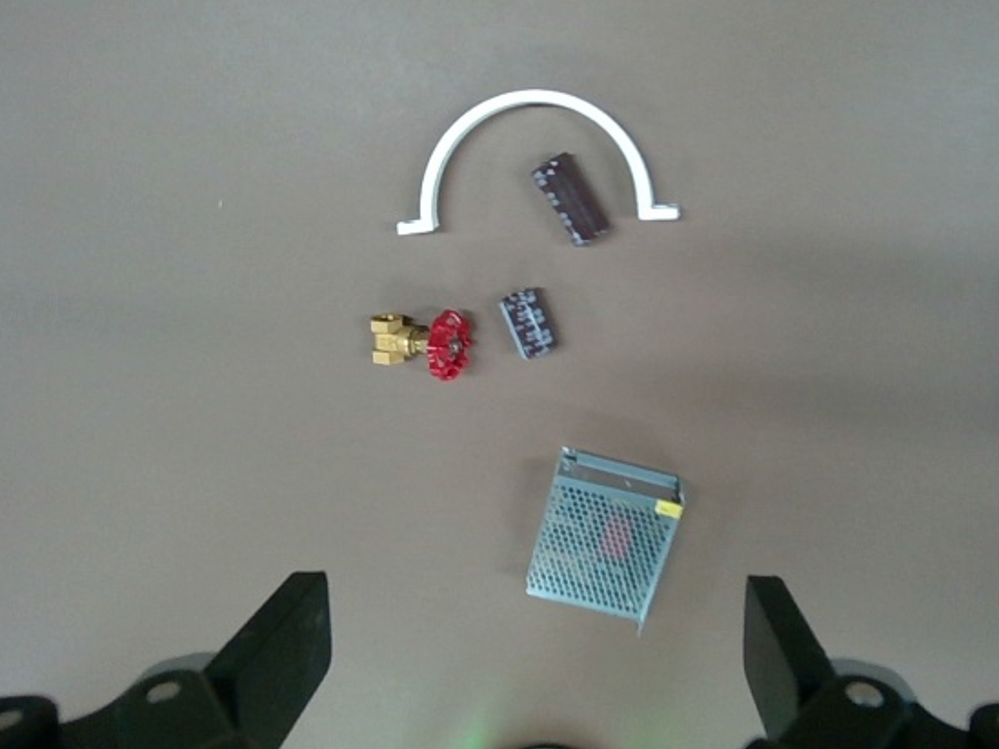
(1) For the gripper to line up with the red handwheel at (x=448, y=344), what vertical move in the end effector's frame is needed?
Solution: 3.4 centimetres up
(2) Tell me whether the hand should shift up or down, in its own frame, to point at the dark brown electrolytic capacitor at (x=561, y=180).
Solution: Up
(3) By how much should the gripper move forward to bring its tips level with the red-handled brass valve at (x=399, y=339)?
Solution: ~36.6 centimetres
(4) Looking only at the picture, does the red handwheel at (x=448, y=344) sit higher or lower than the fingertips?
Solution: Higher
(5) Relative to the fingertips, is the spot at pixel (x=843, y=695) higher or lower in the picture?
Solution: Lower
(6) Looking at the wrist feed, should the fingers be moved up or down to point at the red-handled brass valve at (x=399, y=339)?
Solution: Up
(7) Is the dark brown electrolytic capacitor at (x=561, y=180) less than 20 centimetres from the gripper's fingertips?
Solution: No
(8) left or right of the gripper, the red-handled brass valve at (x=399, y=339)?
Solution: Left
